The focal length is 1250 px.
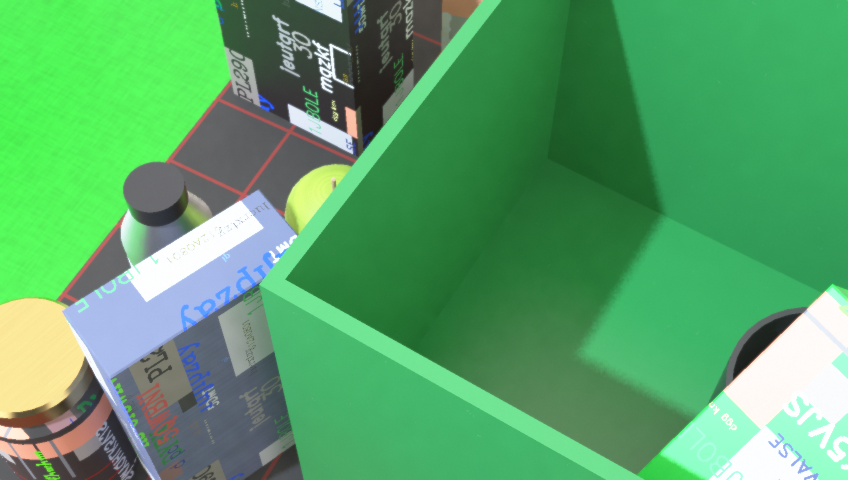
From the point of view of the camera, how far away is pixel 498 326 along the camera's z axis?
2.328ft

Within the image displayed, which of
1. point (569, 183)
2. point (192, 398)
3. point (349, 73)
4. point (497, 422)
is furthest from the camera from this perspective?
point (569, 183)

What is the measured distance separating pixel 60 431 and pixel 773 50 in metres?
0.380

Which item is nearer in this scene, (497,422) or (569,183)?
(497,422)

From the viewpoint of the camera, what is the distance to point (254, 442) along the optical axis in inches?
25.15

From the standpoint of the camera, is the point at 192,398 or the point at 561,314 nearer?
the point at 192,398

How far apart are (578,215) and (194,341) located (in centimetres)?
29.9

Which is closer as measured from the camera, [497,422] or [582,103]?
[497,422]

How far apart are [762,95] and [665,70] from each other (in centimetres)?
5.3

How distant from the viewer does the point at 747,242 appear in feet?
2.373

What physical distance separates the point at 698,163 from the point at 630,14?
0.105 m

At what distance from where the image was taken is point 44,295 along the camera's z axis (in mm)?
1582

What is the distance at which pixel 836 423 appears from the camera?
478 millimetres

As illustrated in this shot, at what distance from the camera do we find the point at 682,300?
71.8 centimetres

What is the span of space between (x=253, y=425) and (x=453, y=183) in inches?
6.16

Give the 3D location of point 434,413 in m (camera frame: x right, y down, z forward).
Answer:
(0.004, 0.066, 0.476)

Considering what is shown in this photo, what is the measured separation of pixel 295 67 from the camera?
0.733 meters

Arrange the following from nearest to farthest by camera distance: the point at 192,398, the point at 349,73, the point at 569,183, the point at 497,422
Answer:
the point at 497,422, the point at 192,398, the point at 349,73, the point at 569,183

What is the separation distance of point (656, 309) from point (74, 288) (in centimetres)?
33.7

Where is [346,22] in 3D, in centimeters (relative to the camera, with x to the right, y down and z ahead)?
(-4.1, -11.6, 66.8)

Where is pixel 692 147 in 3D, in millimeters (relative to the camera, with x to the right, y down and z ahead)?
(147, -51, 685)

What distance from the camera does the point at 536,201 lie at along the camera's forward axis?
0.754 meters

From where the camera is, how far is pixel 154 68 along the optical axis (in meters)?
1.774
